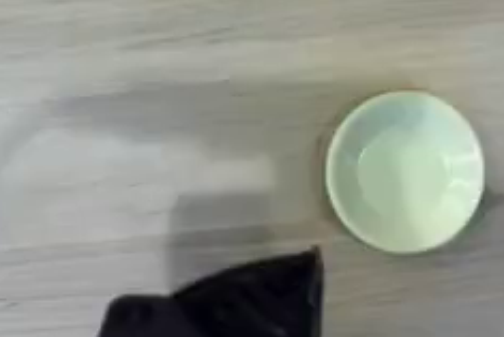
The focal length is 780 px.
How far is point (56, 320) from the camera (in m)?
0.380
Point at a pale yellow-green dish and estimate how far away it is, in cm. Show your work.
Location: (406, 162)
Opposite edges: (404, 91), (404, 252)
Apparent size = 252 − 91 = 161 px
Physical size ≈ 8.0 cm
Depth = focal length × physical size ÷ apparent size = 780 × 8.0 ÷ 161 = 38.8 cm
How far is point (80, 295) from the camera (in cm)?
38.1
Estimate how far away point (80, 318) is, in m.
0.381
